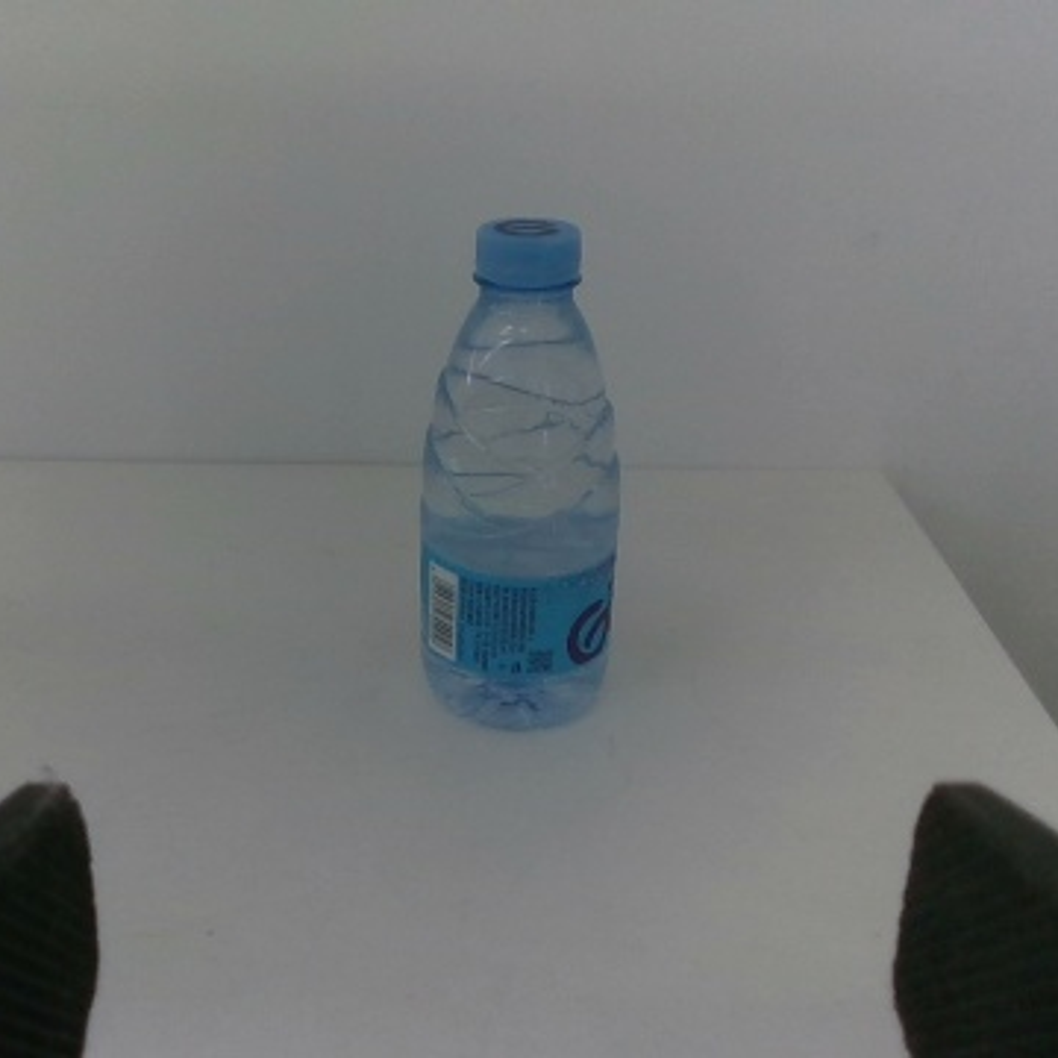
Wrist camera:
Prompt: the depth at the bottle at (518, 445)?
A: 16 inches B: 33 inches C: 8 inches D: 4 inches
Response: A

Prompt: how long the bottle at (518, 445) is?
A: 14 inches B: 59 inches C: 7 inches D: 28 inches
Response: C

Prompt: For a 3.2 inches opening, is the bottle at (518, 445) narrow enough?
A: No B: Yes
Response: B

